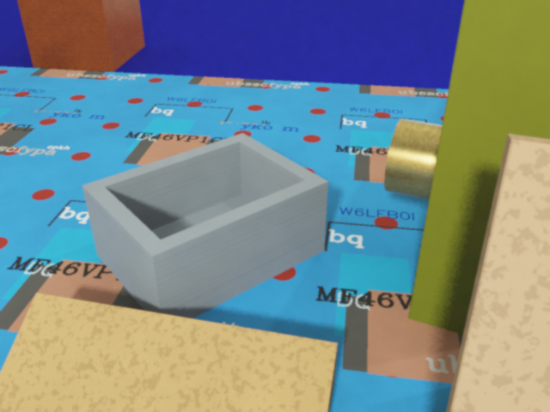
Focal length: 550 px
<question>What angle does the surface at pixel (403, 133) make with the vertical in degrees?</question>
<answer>64</answer>
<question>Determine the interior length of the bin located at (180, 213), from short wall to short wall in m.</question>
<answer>0.09</answer>
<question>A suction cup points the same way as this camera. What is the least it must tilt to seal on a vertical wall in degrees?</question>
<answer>32</answer>
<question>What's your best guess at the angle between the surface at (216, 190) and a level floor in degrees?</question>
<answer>90</answer>
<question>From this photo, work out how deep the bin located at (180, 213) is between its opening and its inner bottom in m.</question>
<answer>0.04</answer>
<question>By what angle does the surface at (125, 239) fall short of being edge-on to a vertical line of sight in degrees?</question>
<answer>0</answer>
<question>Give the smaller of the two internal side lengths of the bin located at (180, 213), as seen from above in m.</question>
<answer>0.06</answer>
